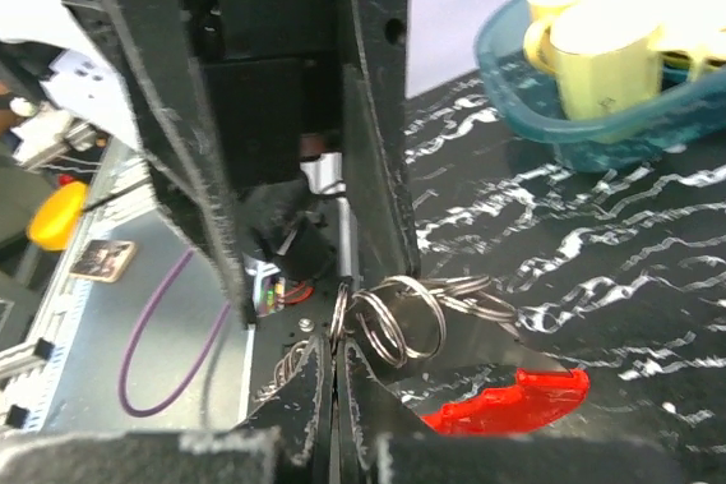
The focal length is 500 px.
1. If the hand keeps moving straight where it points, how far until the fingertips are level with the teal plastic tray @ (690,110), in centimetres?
29.3
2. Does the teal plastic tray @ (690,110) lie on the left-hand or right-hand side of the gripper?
right
